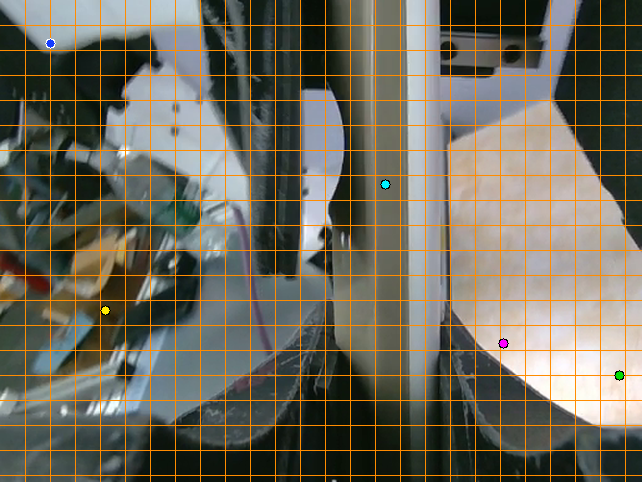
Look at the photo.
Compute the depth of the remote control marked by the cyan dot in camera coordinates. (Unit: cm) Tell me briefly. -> It's roughly 9.6 cm from the lens.
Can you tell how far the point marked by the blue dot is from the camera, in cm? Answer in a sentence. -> The point marked by the blue dot sits about 38.0 cm away.
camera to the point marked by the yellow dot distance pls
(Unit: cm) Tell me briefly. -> About 232.8 cm from the camera.
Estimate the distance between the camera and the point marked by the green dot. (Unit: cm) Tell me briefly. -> Somewhere near 38.3 cm.
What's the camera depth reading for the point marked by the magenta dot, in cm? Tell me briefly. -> It's about 46.9 cm away.
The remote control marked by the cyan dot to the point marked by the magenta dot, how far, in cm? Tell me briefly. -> 41.5 cm or so.
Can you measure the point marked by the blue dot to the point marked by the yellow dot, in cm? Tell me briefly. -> It comes to 210.4 cm.
